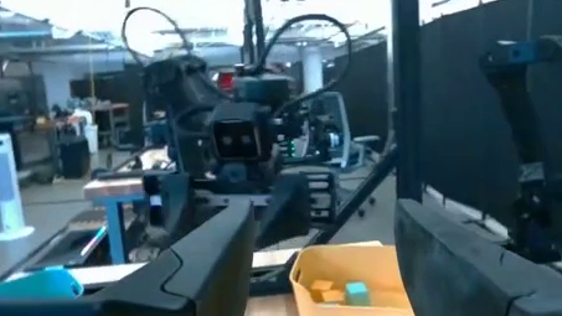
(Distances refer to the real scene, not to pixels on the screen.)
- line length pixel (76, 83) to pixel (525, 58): 557.5 cm
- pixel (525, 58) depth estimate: 64.7 cm
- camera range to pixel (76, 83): 523.9 cm
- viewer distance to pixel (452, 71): 335.2 cm
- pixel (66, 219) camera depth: 397.4 cm
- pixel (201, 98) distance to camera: 55.5 cm
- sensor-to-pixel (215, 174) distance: 38.2 cm
